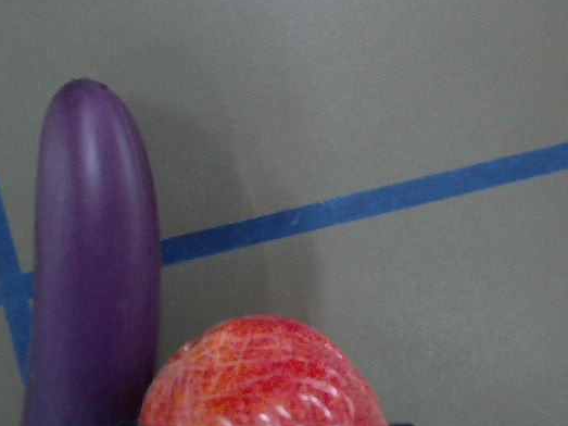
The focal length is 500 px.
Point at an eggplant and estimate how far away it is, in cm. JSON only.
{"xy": [96, 309], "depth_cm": 15.1}
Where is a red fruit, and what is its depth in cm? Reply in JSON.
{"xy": [260, 372], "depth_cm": 12.9}
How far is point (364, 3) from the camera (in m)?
0.186
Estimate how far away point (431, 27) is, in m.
0.186
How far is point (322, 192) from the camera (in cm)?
18.7
